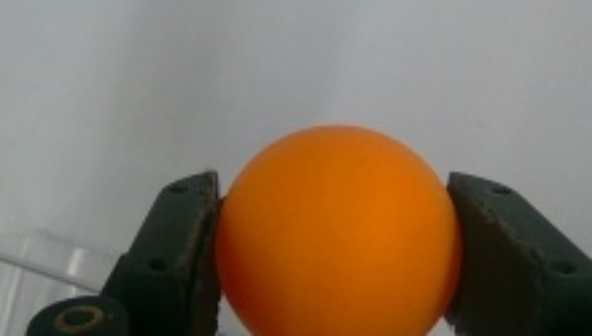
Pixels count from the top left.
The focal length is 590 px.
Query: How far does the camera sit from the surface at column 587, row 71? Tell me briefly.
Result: I'd say 27.0 cm.
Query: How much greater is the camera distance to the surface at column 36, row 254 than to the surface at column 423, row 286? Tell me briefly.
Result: Around 23.7 cm deeper.
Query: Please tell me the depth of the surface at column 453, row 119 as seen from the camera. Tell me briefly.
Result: Its depth is about 27.9 cm.
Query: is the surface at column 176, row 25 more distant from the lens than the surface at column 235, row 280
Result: yes
